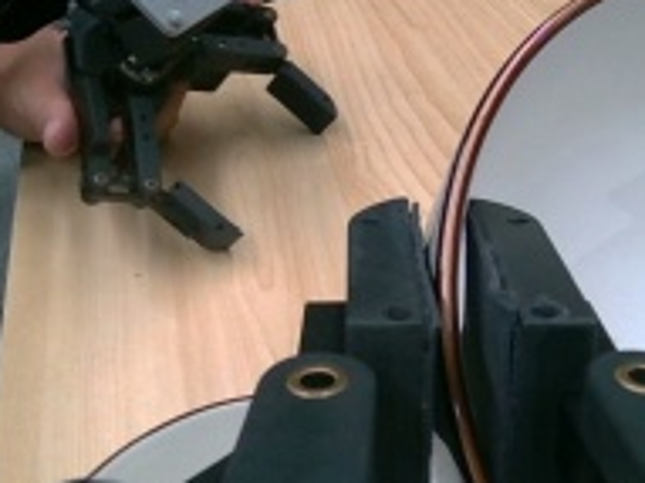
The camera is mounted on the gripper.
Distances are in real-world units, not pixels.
1. Work out how far the spot at pixel (187, 18) is from the spot at pixel (214, 99).
15.3 centimeters.
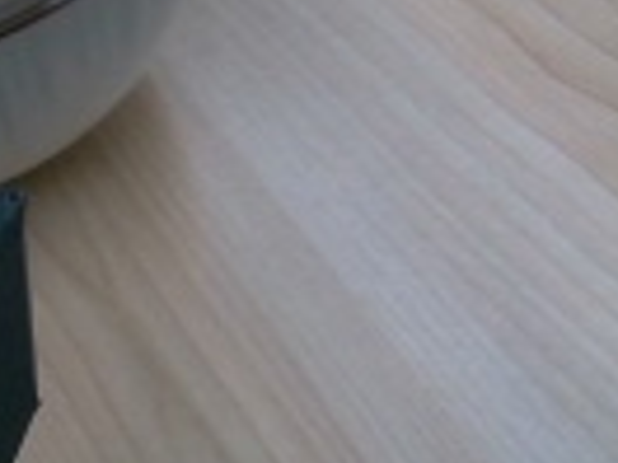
2. Work out how far the spot at pixel (77, 133) is from the spot at pixel (442, 198).
7.5 centimeters.
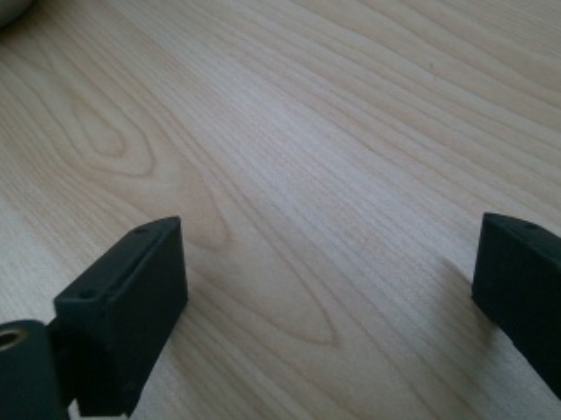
3. Work out how far the spot at pixel (149, 226) is from the spot at pixel (81, 123).
7.4 centimeters.
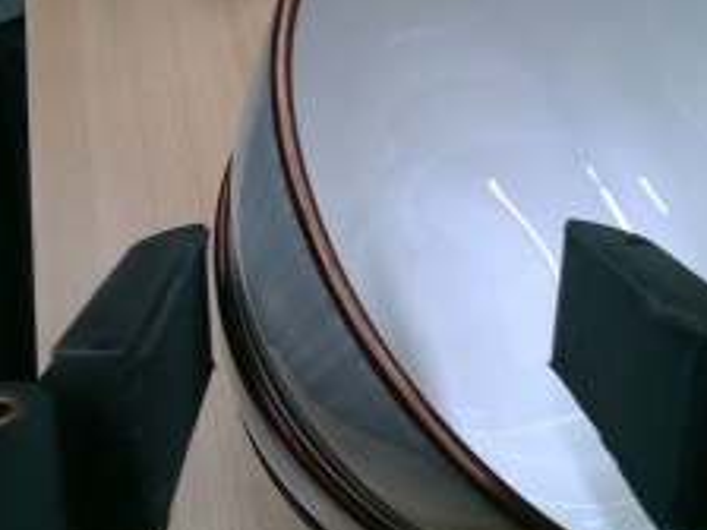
4. Work out how far the spot at pixel (531, 127) is from the spot at pixel (130, 225).
13.7 centimeters.
